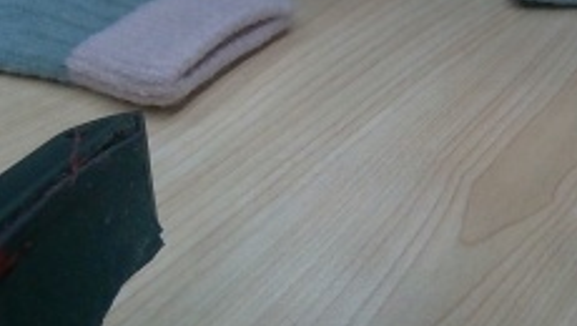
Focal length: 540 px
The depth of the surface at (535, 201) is 15.9 cm.
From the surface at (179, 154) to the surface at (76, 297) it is 11.5 cm.
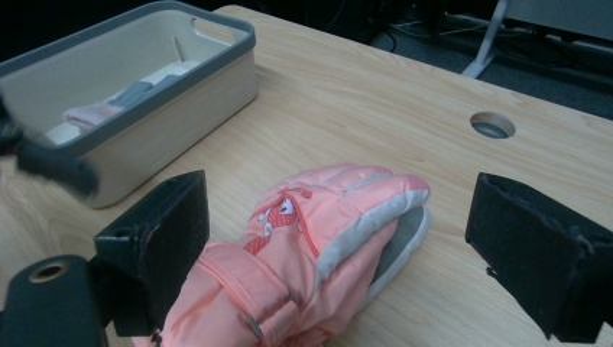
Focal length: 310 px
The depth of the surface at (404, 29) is 176.6 cm.
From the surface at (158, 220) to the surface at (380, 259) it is 20.2 cm.
